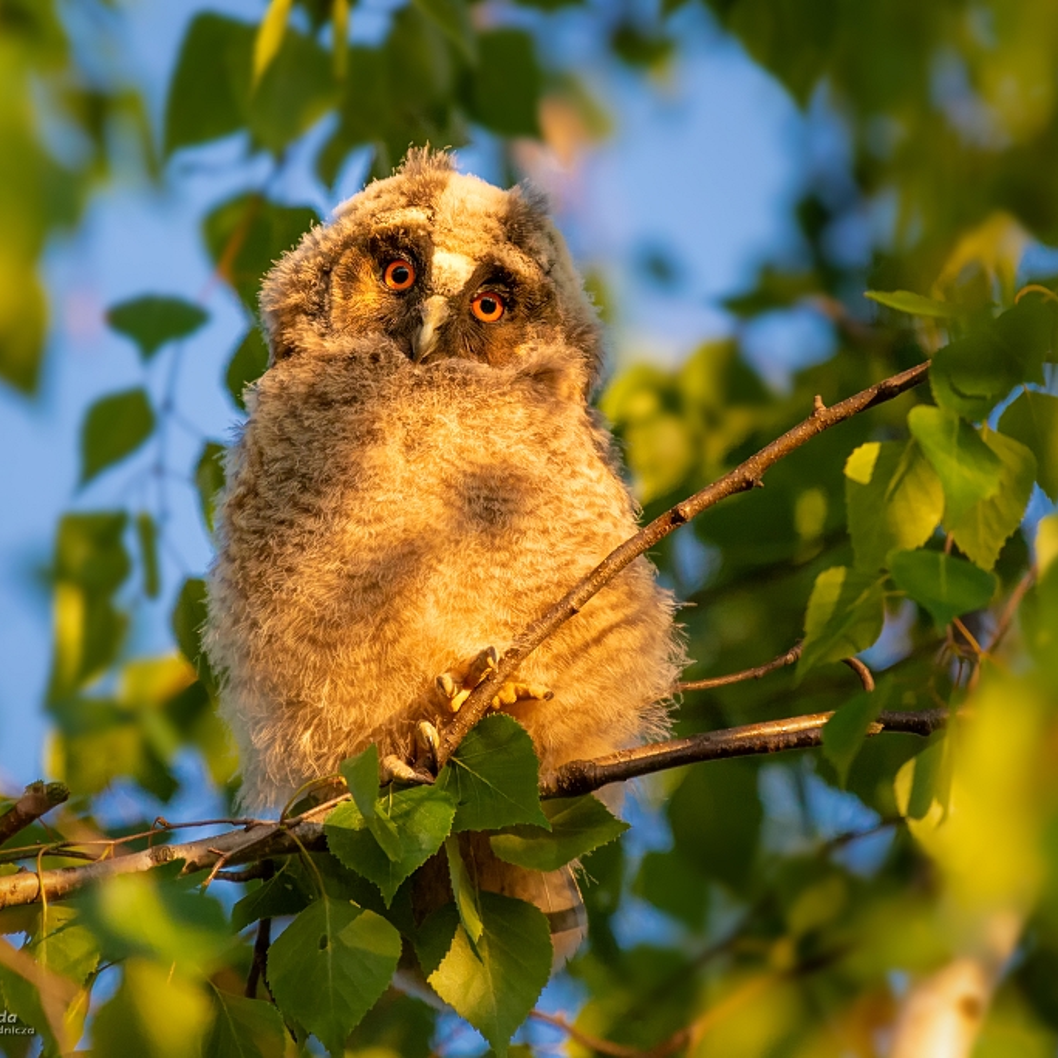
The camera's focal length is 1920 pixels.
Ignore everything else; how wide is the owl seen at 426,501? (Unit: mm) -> ~157 mm.
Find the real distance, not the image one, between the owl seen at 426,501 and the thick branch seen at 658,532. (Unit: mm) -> ~158 mm.
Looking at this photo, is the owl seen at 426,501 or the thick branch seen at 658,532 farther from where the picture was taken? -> The owl.
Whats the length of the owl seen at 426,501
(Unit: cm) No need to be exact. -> ~29 cm.
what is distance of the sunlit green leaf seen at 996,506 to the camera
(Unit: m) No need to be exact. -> ~0.58 m.
